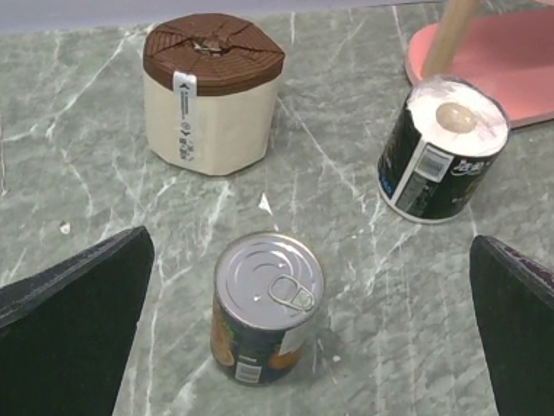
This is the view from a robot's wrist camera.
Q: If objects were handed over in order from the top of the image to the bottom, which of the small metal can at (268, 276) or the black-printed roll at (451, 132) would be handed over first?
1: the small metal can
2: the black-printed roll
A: 2
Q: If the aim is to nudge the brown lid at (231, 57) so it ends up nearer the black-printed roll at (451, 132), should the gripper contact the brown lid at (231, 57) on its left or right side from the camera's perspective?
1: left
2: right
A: 1
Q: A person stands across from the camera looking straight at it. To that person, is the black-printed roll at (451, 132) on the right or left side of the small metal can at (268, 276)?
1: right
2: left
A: 2
